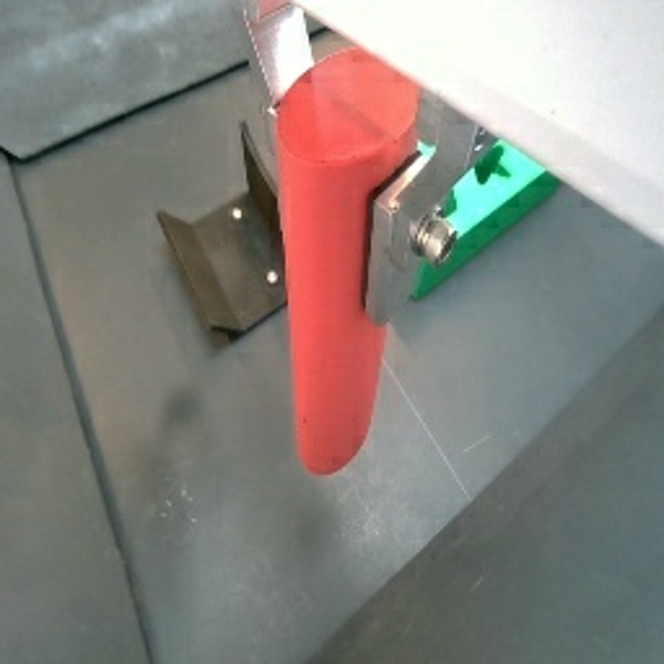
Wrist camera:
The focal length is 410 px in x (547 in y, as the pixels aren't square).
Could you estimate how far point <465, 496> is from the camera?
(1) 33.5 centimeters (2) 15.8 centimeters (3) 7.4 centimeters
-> (1) 33.5 centimeters
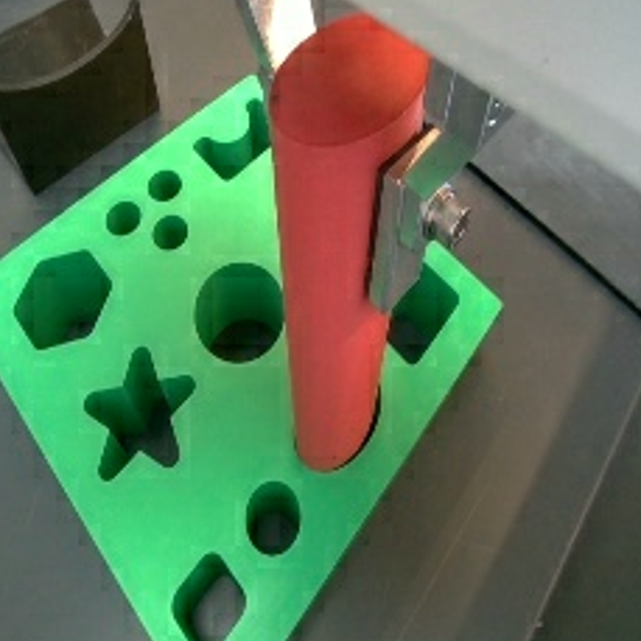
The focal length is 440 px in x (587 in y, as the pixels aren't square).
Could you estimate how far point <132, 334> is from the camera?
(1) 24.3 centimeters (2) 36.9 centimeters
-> (1) 24.3 centimeters
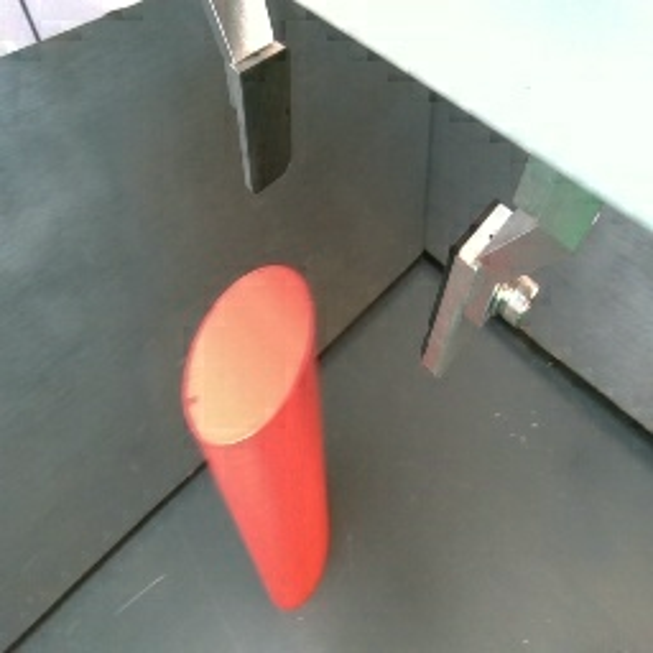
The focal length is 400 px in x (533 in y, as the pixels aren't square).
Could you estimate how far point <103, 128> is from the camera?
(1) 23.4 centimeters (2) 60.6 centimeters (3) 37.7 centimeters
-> (1) 23.4 centimeters
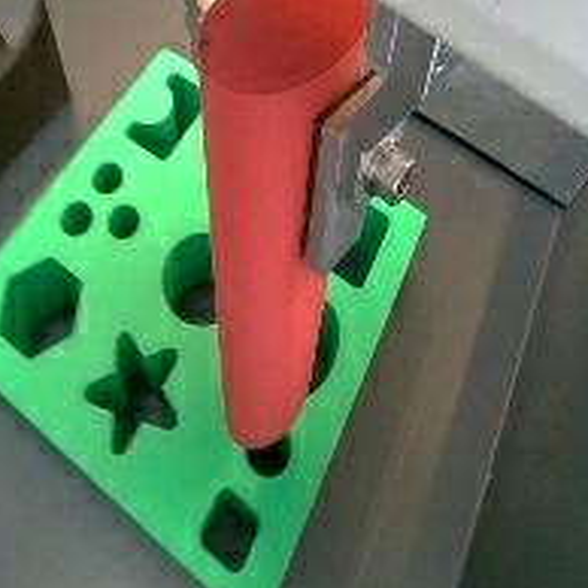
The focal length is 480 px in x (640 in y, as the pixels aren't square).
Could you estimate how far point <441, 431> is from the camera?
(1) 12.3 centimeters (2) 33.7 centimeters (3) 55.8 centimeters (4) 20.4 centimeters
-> (2) 33.7 centimeters
